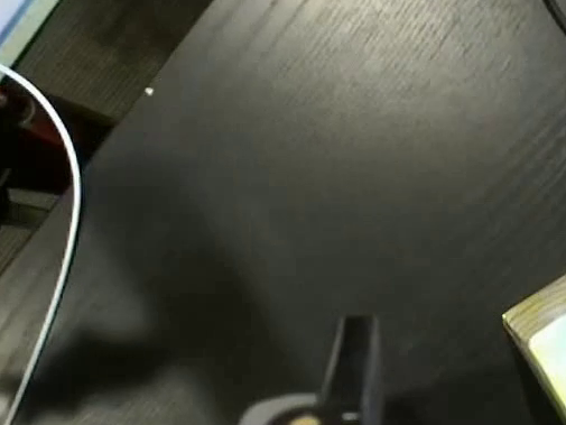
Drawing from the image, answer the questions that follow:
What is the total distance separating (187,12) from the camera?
50.50 inches

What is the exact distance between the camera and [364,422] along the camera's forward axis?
12.2cm

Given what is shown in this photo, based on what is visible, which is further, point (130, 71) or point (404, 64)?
point (130, 71)

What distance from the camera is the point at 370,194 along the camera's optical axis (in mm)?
500

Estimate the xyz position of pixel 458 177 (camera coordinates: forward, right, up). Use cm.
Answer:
(49.1, 10.6, 2.2)

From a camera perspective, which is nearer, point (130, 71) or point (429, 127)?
point (429, 127)

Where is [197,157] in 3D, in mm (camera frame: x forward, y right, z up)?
(520, -49, 32)

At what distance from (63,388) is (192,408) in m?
0.078

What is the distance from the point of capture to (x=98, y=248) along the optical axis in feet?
1.735

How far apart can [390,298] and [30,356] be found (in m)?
0.219

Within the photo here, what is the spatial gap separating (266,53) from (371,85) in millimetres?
66

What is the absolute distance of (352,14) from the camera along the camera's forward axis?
507 millimetres

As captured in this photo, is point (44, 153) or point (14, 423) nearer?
point (14, 423)

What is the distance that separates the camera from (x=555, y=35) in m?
0.484

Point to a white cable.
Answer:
(72, 233)

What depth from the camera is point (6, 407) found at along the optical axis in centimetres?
53.5

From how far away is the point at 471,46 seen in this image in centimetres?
49.3

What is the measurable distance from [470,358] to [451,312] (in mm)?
31
